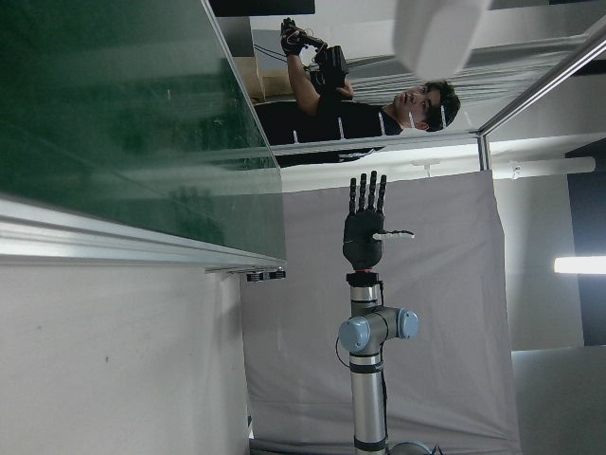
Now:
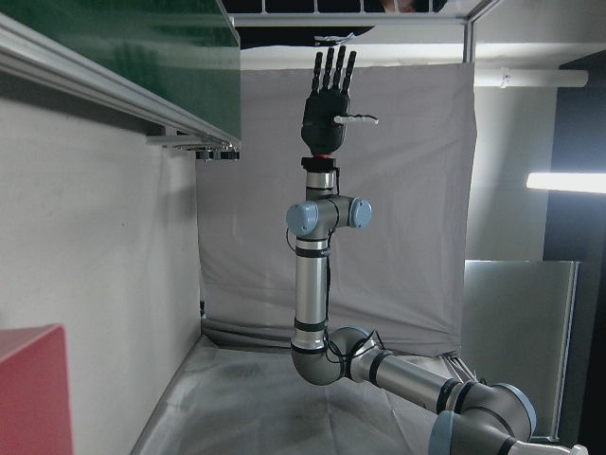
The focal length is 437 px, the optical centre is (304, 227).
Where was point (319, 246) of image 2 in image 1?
[373, 361]
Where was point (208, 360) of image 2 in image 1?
out of view
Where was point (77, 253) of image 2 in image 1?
[159, 390]
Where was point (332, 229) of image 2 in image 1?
[382, 342]
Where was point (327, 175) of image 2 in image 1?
[370, 289]
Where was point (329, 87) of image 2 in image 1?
[364, 208]
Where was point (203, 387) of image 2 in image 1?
out of view
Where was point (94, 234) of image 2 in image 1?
[170, 369]
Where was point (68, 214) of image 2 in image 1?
[153, 354]
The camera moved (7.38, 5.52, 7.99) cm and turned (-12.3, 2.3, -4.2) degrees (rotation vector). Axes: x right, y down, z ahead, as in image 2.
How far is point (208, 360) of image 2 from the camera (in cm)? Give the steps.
Same point in image 1: out of view, so can't triangulate
Estimated depth ~ 140.3 cm
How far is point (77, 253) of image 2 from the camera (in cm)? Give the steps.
Same point in image 1: (159, 390)
Lens distortion: small
With the camera's turn undone = (159, 390) rotated by (12.3, -2.3, 4.2) degrees = (139, 280)
Disparity in x = 139 - 77 = 62 px
Pixels from centre = 139 - 304 = -165 px
Depth = (focal length * move right - pixels from centre * move ahead) / disparity = (437 * 7.38 - (-165) * 7.99) / 62 = (3225.06 - (-1318.35)) / 62 = 4543.41 / 62 = 73.3 cm
